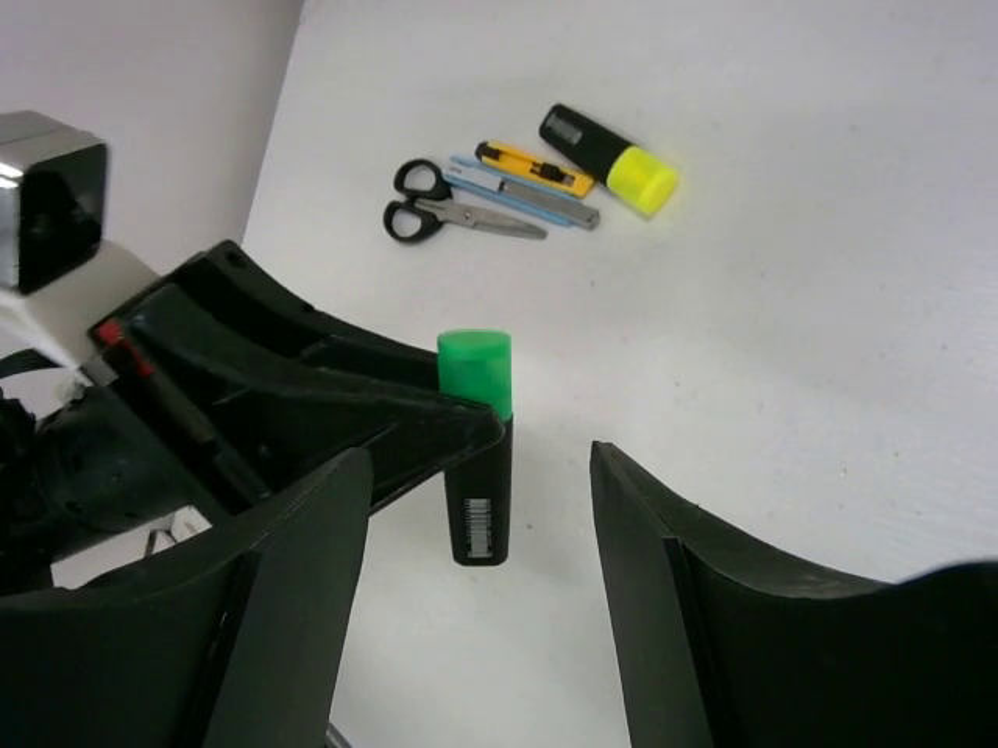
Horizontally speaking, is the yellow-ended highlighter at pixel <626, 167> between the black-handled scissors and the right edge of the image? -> Yes
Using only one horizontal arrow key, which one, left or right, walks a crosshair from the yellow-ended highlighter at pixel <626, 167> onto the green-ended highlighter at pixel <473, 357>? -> Left
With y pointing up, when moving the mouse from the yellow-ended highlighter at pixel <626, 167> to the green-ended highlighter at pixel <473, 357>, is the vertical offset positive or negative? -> Negative
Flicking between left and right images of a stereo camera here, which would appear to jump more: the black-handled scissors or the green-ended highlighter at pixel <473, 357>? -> The green-ended highlighter
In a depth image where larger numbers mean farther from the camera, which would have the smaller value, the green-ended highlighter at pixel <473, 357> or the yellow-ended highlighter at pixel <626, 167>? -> The green-ended highlighter
